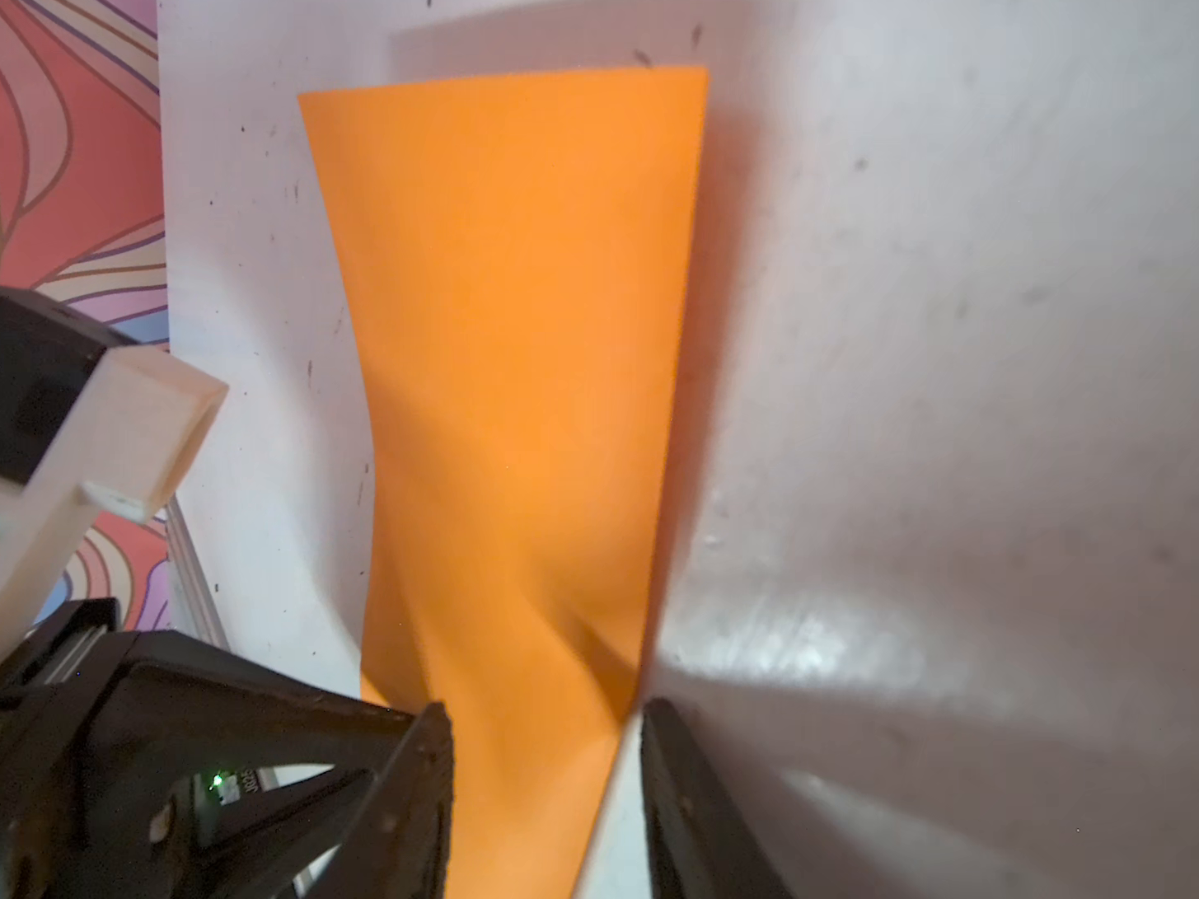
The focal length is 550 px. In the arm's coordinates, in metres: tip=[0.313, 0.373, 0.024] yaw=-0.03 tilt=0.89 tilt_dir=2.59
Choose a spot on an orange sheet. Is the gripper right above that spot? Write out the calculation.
Orange sheet: pixel (510, 193)
Spot straight below the gripper: (615, 701)
Offset right in the picture ≈ -0.011 m
Offset up in the picture ≈ 0.086 m
Picture right, in the arm's axes = (cos(yaw), sin(yaw)) = (cos(-0.03), sin(-0.03)) = (1.000, -0.030)
Picture up, in the arm's axes = (-sin(yaw), cos(yaw)) = (0.030, 1.000)
Move = offset right × picture right + offset up × picture up = -0.011 × (1.000, -0.030) + 0.086 × (0.030, 1.000) = (-0.008, 0.086) m
Target = tip + move = (0.313, 0.373) + (-0.008, 0.086) = (0.305, 0.459) m
Length of the move = √((-0.008)² + 0.086²) = 0.086 m
Lined up (within 0.02 m)? 0.086 ≥ 0.02, so no
